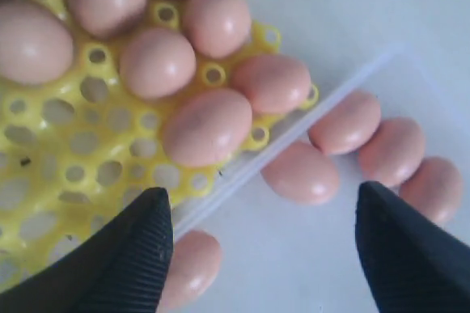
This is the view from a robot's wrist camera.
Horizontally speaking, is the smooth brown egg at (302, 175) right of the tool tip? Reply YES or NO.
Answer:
YES
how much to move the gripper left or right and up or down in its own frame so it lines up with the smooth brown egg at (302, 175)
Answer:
2.9 centimeters to the right; 6.1 centimeters down
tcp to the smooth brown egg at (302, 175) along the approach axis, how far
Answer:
12.4 centimeters
